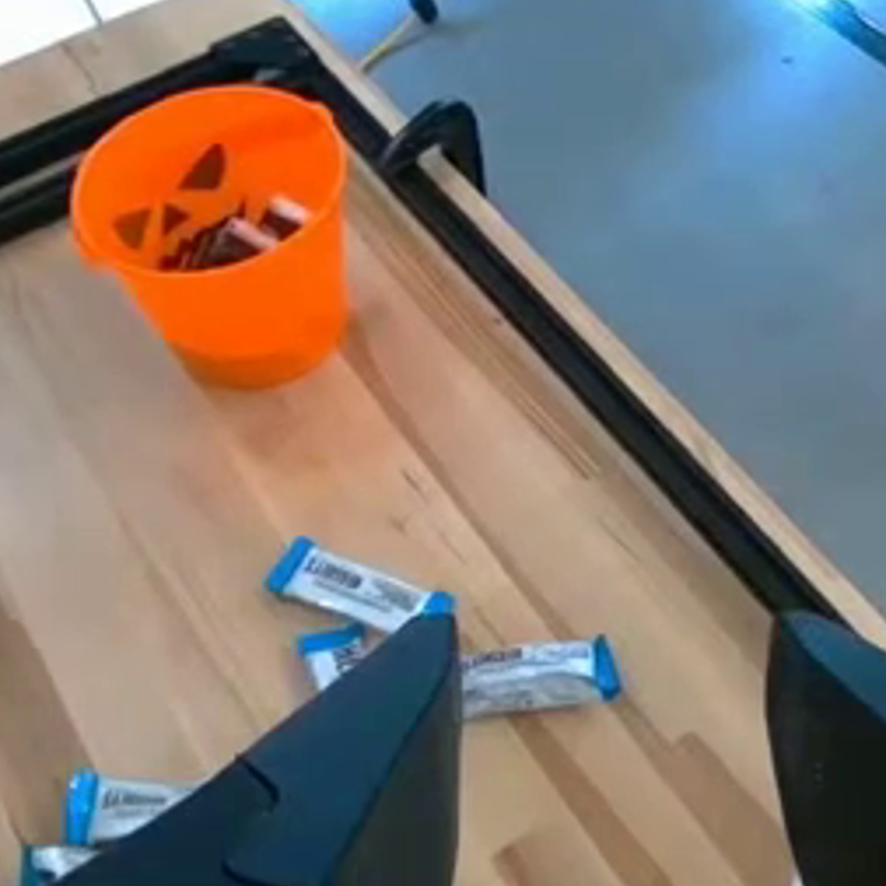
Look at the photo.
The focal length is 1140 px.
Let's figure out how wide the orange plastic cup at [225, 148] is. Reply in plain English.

It's about 14.2 cm across.

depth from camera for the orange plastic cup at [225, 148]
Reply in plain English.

Maybe 67.4 cm.

